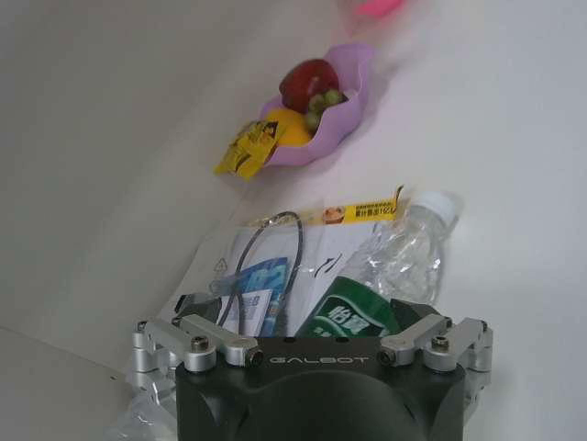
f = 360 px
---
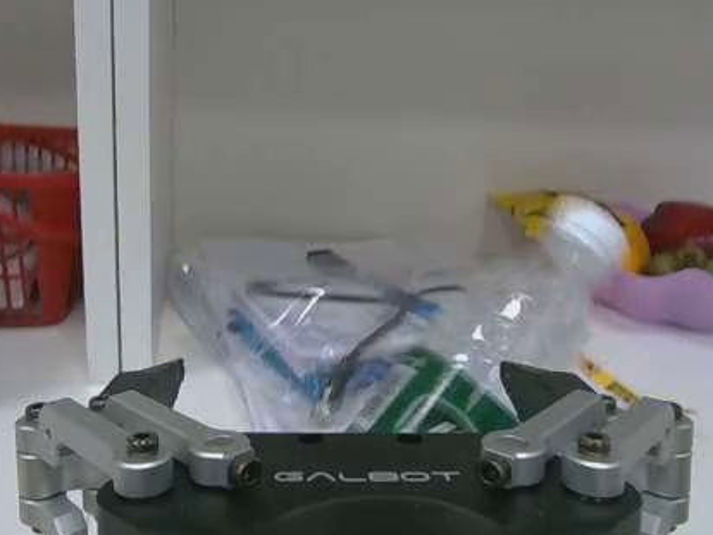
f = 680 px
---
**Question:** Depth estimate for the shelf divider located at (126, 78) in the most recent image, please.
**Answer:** ~13.4 inches

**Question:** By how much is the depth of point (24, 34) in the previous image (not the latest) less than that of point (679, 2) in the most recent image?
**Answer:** 9.6 inches

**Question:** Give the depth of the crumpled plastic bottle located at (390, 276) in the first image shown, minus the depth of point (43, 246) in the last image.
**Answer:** -7.4 inches

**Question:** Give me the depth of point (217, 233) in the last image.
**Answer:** ~24.6 inches

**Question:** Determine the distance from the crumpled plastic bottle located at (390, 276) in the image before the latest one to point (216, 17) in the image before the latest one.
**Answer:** ~18.4 inches

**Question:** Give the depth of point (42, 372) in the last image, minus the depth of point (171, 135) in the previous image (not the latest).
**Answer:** -3.7 inches

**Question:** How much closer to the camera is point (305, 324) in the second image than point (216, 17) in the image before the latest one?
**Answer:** 4.2 inches

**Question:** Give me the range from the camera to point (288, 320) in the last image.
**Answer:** ~16.3 inches

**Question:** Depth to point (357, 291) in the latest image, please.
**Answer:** ~17.9 inches

